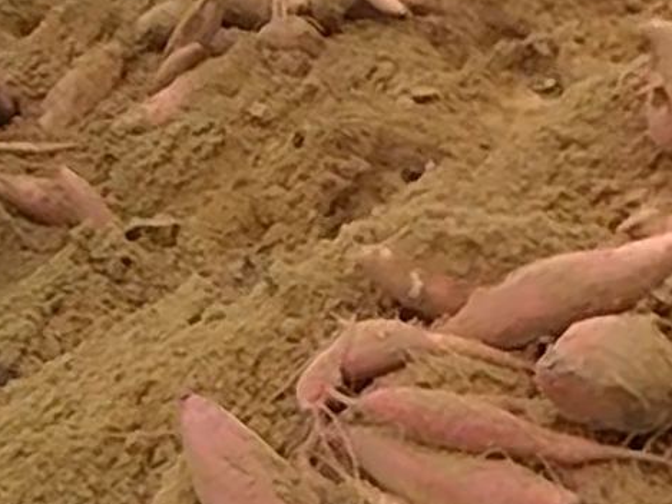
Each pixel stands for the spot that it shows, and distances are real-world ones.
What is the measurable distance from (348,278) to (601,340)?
250mm

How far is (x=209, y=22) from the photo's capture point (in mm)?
1551

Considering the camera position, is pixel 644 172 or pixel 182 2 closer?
pixel 644 172

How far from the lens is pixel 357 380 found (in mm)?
749

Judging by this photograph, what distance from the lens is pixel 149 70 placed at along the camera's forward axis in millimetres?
1564

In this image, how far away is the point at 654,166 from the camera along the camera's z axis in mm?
1059

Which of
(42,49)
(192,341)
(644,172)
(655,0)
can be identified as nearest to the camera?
(192,341)

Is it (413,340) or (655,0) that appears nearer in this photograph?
(413,340)

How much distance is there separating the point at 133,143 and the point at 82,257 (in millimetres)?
341

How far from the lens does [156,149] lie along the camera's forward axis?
1405mm

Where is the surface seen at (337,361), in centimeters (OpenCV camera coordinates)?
(0.0, 7.6, 75.3)

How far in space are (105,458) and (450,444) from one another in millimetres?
257

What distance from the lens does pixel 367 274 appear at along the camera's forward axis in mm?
864

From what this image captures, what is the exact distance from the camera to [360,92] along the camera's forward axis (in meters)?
1.558

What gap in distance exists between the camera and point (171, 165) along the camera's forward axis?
138.9 cm

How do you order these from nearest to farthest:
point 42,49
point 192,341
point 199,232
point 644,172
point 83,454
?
point 83,454 < point 192,341 < point 644,172 < point 199,232 < point 42,49

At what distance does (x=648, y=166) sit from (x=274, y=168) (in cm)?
41.0

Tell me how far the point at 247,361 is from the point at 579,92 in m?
0.524

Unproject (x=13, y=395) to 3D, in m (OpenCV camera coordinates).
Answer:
(-0.291, 0.131, 0.948)

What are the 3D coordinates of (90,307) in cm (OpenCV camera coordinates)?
(-25.0, 5.7, 107.9)

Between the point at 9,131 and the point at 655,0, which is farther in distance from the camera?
the point at 655,0

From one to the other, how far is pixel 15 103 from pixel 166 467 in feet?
2.917

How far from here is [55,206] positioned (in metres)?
1.272
